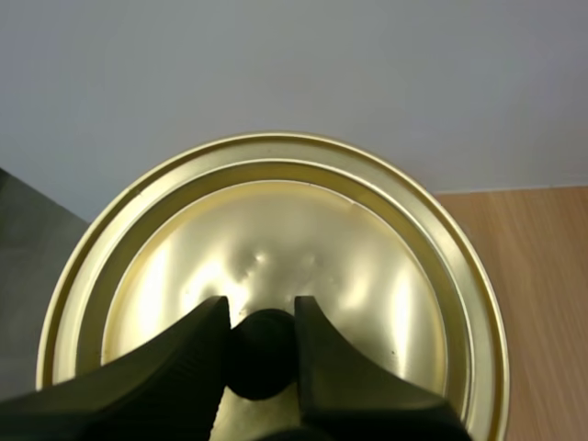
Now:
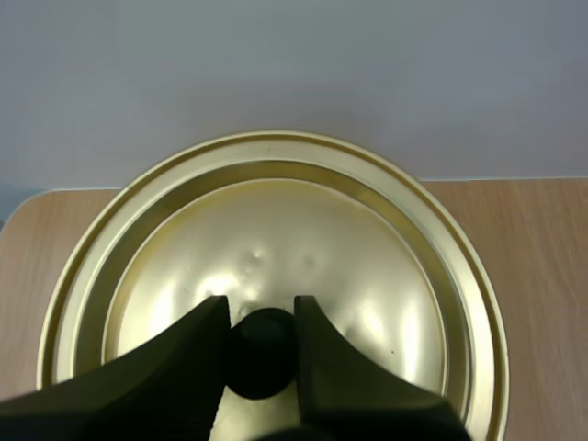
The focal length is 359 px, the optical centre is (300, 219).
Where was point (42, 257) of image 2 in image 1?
hidden
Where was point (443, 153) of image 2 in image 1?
[435, 168]
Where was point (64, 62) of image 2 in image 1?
[227, 113]
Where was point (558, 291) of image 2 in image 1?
[523, 257]
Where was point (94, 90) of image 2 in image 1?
[234, 129]
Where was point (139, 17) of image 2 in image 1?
[272, 89]
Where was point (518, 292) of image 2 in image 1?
[496, 259]
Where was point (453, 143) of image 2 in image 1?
[440, 160]
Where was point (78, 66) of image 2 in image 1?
[233, 115]
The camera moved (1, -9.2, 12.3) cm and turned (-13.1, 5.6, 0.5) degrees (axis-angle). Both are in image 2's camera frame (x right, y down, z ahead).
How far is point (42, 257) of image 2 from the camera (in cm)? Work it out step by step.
In image 1: hidden, so can't triangulate
Depth ≈ 30.1 cm
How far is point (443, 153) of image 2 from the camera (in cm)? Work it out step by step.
In image 1: (435, 168)
Lens distortion: small
Without the rotation = (435, 168) rotated by (13.1, -5.6, -0.5) degrees = (402, 82)
Shift in y = 82 - 153 = -71 px
Pixels from centre = 82 - 219 = -137 px
Depth = (focal length × move down - pixels from centre × move ahead) / shift = (359 × (-9.2) - (-137) × 12.3) / (-71) = (-3302.8 - (-1685.1)) / (-71) = -1617.7 / (-71) = 22.8 cm
